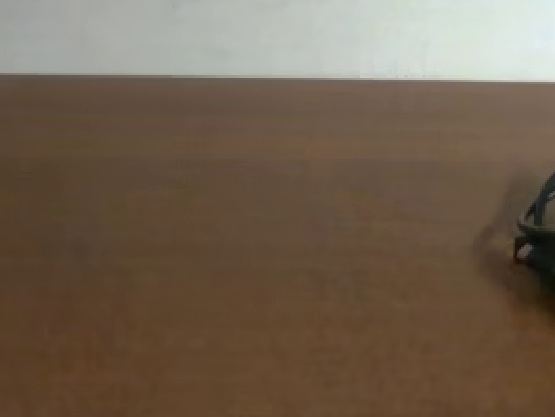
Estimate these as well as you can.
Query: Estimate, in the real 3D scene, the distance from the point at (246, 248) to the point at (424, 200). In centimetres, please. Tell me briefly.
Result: About 12.9 cm apart.
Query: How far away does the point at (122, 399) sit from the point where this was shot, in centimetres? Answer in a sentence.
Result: That's 31.7 cm.
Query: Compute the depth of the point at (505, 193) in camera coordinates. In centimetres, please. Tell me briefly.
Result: About 46.3 cm from the camera.
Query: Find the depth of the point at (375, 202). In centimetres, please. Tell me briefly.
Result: Estimated at 45.2 cm.
